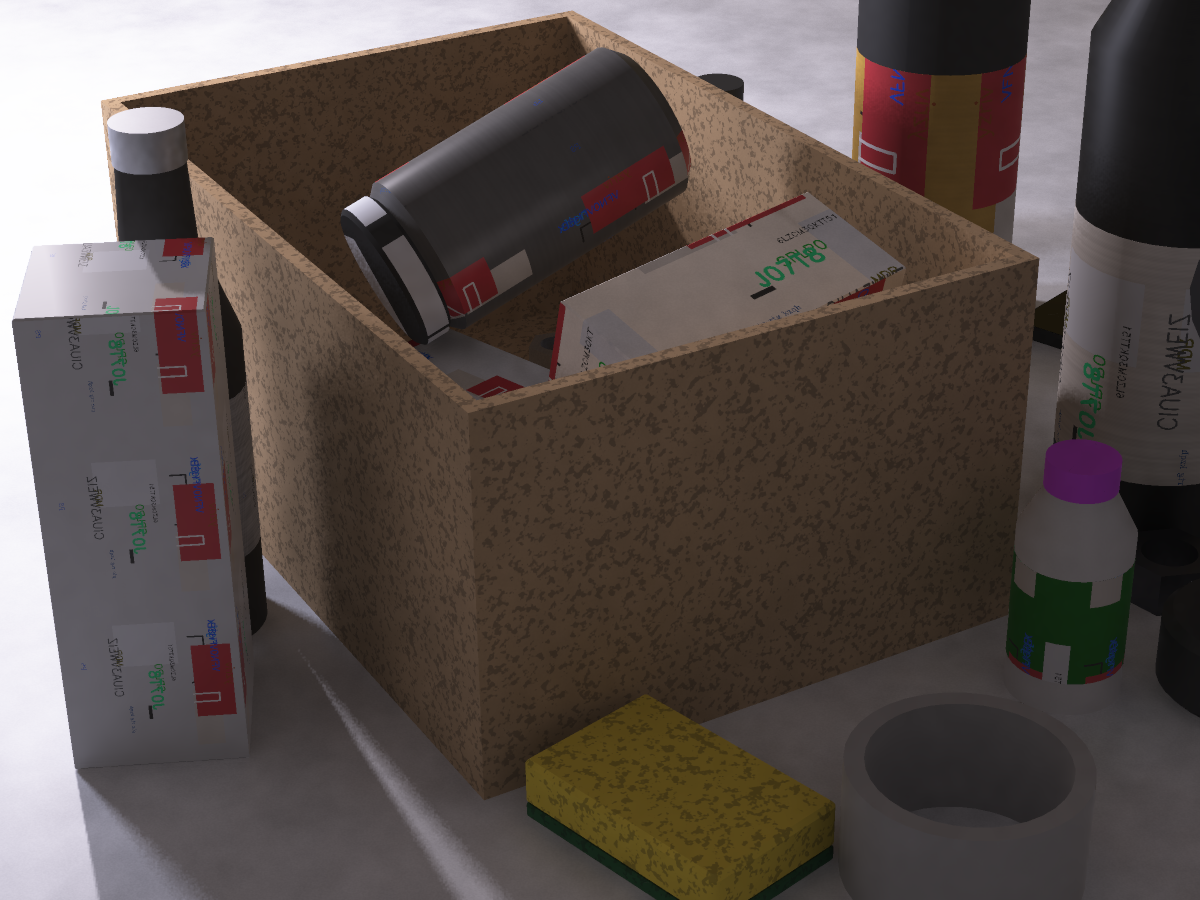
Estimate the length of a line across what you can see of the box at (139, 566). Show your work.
Real size: about 20.8 cm
Edges: (109, 242), (158, 763)
Size in the image = sqrt((158 - 109)^2 + (763 - 242)^2) = 523 px
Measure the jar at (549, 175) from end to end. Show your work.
Real size: about 15.5 cm
Edges: (370, 285), (668, 104)
Size in the image = sqrt((668 - 370)^2 + (285 - 104)^2) = 349 px
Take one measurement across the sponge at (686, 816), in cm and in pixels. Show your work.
Real size: about 10.6 cm
Edges: (558, 743), (797, 881)
Size in the image = sqrt((797 - 558)^2 + (881 - 743)^2) = 276 px
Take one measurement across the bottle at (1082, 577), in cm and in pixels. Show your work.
Real size: about 4.7 cm
Edges: (1012, 571), (1132, 582)
Size in the image = sqrt((1132 - 1012)^2 + (582 - 571)^2) = 121 px
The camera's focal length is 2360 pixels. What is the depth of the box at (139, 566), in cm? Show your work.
Depth = focal length * real size / size in the image = 2360 * 20.8 / 523 = 93.9 cm
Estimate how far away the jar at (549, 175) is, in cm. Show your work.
Depth = focal length * real size / size in the image = 2360 * 15.5 / 349 = 104.8 cm
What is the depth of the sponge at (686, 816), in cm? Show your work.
Depth = focal length * real size / size in the image = 2360 * 10.6 / 276 = 90.6 cm
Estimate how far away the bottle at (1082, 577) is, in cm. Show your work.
Depth = focal length * real size / size in the image = 2360 * 4.7 / 121 = 91.7 cm
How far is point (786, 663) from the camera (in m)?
0.973
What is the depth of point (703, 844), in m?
0.849
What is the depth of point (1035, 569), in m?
0.942
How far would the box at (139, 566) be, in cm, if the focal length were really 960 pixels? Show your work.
Depth = focal length * real size / size in the image = 960 * 20.8 / 523 = 38.2 cm
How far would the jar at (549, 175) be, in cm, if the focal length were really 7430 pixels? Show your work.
Depth = focal length * real size / size in the image = 7430 * 15.5 / 349 = 330.0 cm
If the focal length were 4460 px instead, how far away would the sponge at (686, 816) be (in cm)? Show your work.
Depth = focal length * real size / size in the image = 4460 * 10.6 / 276 = 171.3 cm
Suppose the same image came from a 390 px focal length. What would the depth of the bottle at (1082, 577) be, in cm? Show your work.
Depth = focal length * real size / size in the image = 390 * 4.7 / 121 = 15.1 cm
